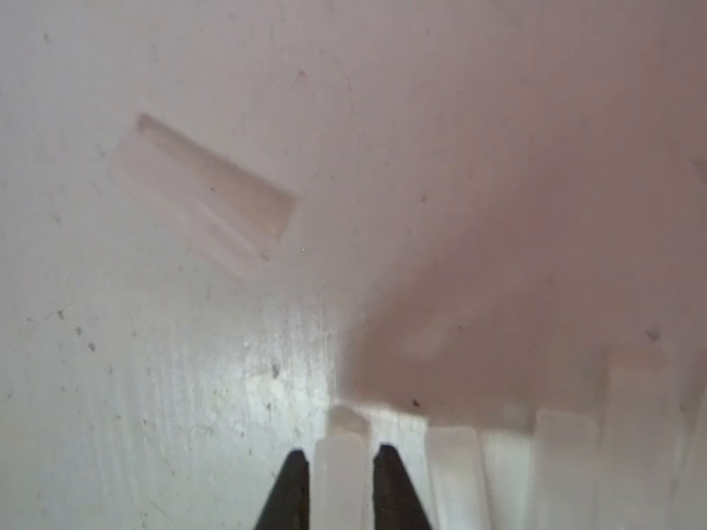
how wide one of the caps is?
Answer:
2.0cm
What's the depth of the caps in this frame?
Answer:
10.7cm
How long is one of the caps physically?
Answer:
4.3cm
